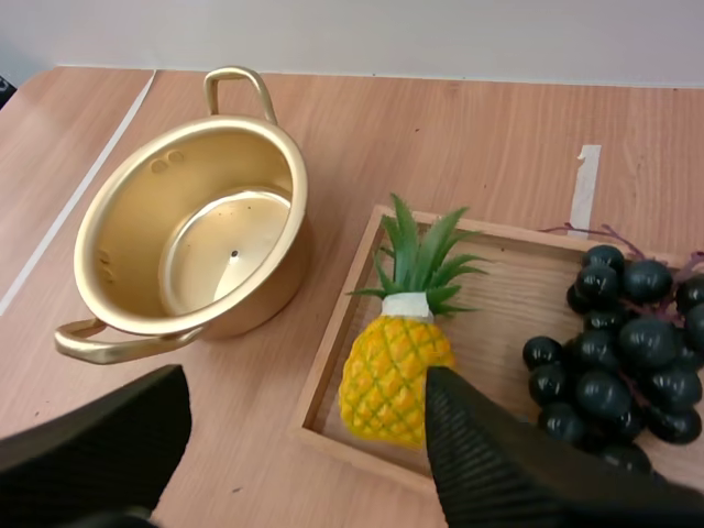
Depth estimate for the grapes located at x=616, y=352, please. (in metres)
Somewhere near 0.191 m.

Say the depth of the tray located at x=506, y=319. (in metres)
Roughly 0.253 m.

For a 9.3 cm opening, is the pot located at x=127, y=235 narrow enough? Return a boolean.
False

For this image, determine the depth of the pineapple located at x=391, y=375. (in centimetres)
19.9 cm.

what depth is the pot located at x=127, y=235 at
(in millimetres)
It's about 313 mm away.

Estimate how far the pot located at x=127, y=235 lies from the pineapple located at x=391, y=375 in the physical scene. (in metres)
approx 0.229 m

